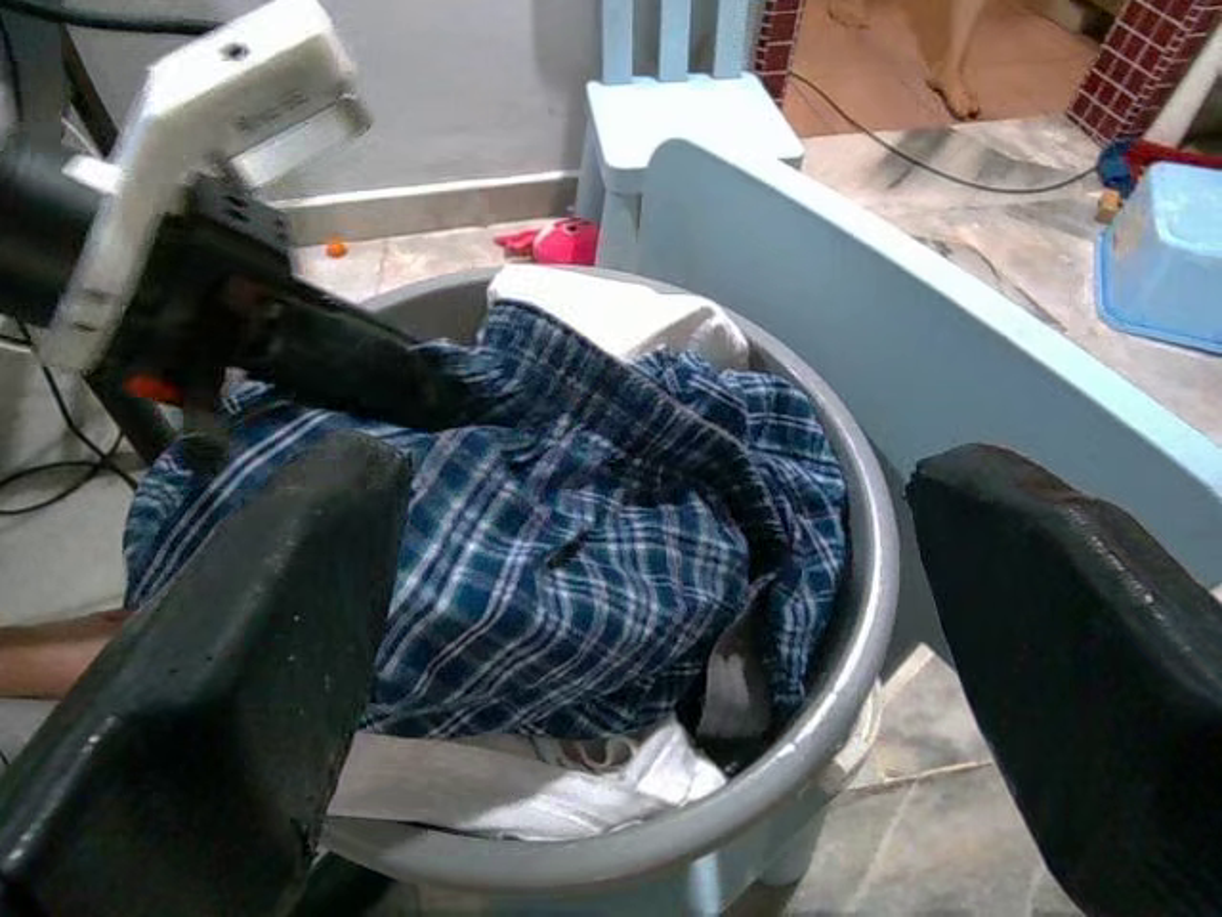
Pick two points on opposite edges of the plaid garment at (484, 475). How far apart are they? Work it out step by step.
Actual size ≈ 15.4 cm
Opposite edges: (484, 323), (484, 732)
Apparent size = 732 - 323 = 409 px
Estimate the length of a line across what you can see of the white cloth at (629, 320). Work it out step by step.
Actual size ≈ 14.0 cm
Opposite edges: (488, 292), (748, 344)
Apparent size = √((748 - 488)² + (344 - 292)²) = 265 px
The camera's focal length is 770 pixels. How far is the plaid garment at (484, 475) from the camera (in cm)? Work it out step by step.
Depth = focal length · actual size / apparent size = 770 · 15.4 / 409 = 29.0 cm
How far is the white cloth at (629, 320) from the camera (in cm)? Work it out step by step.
Depth = focal length · actual size / apparent size = 770 · 14.0 / 265 = 40.7 cm
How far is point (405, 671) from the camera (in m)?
0.24
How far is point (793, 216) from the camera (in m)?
0.40
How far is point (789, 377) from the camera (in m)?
0.40
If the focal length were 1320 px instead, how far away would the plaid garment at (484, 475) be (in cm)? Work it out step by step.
Depth = focal length · actual size / apparent size = 1320 · 15.4 / 409 = 49.7 cm
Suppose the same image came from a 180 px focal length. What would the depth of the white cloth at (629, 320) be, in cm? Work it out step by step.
Depth = focal length · actual size / apparent size = 180 · 14.0 / 265 = 9.5 cm
